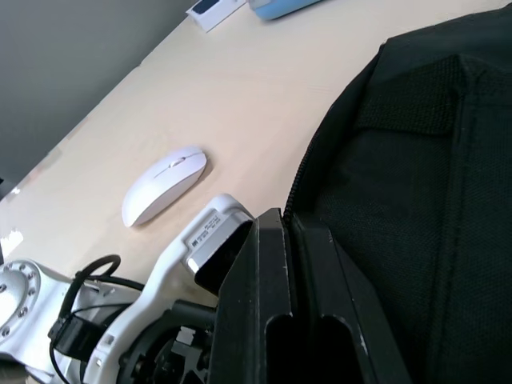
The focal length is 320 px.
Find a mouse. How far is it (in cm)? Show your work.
Location: (170, 178)
Endpoints: (122, 217), (201, 151)
Size in pixels = sqrt((201 - 122)^2 + (217 - 151)^2) = 103 px
Physical size: about 10.4 cm
Distance from the camera = focal length * physical size / size in pixels = 320 * 10.4 / 103 = 32.3 cm
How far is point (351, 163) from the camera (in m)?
0.123
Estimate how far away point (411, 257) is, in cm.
8.6
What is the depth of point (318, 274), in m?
0.066
